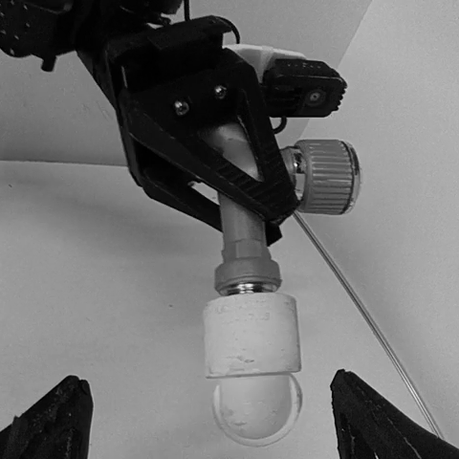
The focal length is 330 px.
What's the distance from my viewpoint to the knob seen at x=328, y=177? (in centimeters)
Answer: 14.6 cm
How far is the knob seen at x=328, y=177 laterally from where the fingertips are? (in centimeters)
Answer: right by 5.4 cm
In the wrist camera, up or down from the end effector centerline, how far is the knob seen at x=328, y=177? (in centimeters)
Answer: up by 4.5 cm
